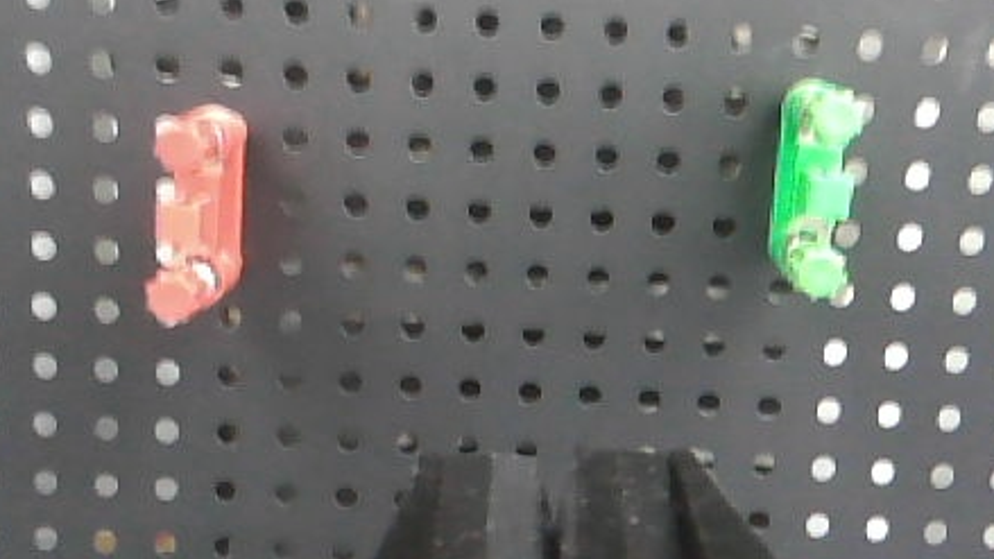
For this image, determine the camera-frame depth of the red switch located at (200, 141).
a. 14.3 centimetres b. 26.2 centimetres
b.
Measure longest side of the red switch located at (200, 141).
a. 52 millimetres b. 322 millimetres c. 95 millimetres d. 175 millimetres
a.
